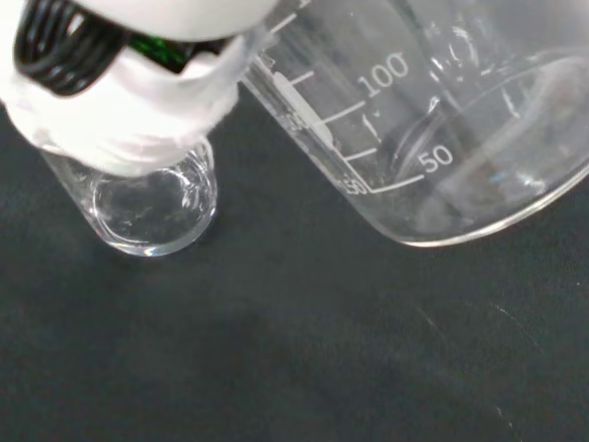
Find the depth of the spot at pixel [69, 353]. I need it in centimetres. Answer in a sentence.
The distance from the camera to the spot at pixel [69, 353] is 27.0 centimetres.

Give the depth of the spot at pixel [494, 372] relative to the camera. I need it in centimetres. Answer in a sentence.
The camera is separated from the spot at pixel [494, 372] by 27.0 centimetres.

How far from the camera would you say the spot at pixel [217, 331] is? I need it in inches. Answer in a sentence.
The z-distance from the camera to the spot at pixel [217, 331] is 10.9 inches.

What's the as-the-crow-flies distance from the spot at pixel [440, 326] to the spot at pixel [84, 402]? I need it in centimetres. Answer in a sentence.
The Euclidean distance from the spot at pixel [440, 326] to the spot at pixel [84, 402] measures 15.9 centimetres.

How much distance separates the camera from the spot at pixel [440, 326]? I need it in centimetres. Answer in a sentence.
From where the picture was taken, the spot at pixel [440, 326] is about 27.9 centimetres away.

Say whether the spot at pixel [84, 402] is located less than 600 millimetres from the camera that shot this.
yep

